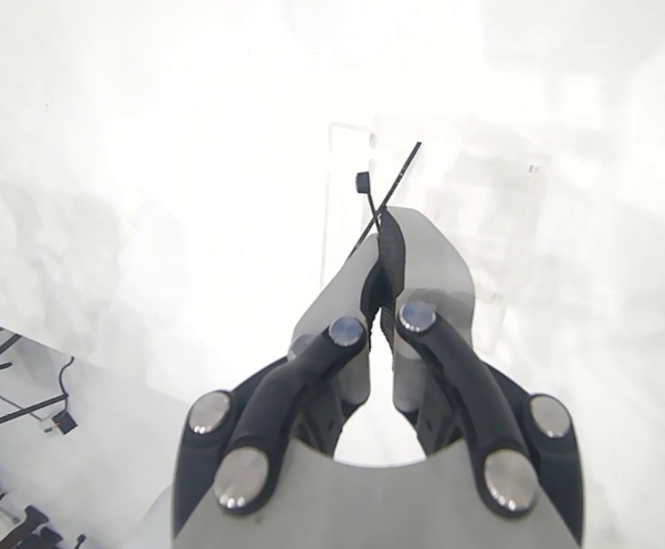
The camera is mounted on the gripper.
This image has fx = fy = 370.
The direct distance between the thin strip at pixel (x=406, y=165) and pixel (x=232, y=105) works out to 118 millimeters.
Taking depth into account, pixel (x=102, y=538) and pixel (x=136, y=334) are 3919 millimeters apart.
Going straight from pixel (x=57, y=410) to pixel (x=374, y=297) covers 3138 millimeters.
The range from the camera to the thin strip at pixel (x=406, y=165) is 172 millimeters.
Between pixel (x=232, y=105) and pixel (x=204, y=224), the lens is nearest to pixel (x=232, y=105).
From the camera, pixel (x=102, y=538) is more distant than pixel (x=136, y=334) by 2952 millimeters.
